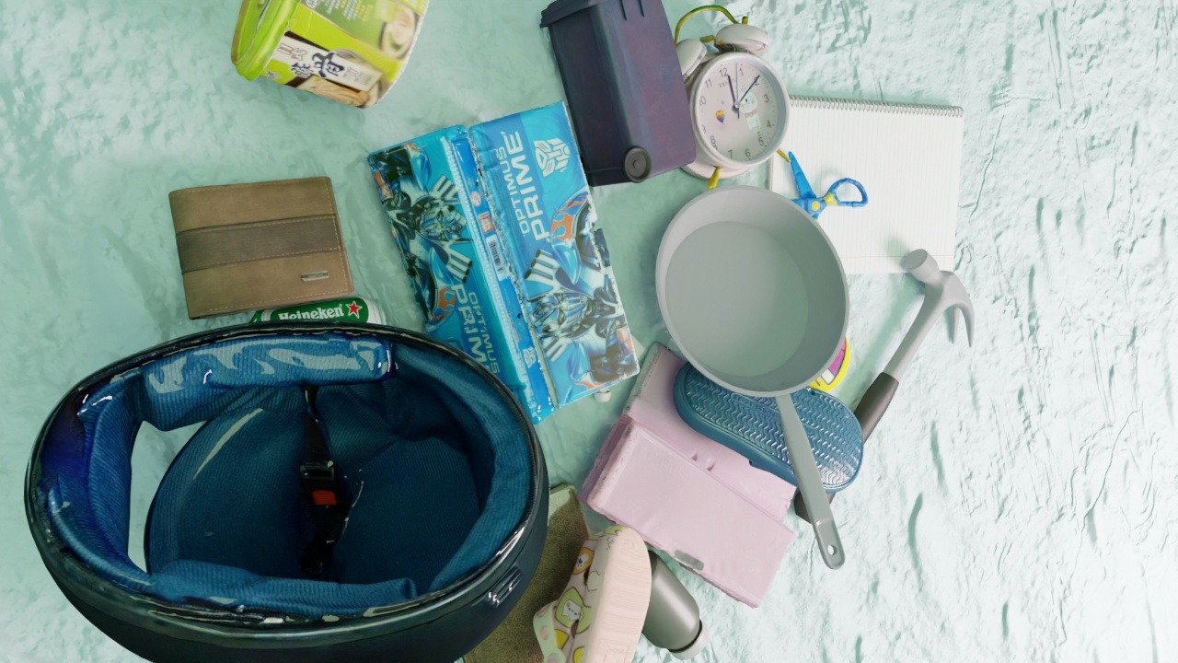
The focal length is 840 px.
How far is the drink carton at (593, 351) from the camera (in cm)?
76.6
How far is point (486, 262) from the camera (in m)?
0.646
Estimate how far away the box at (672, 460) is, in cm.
81.3
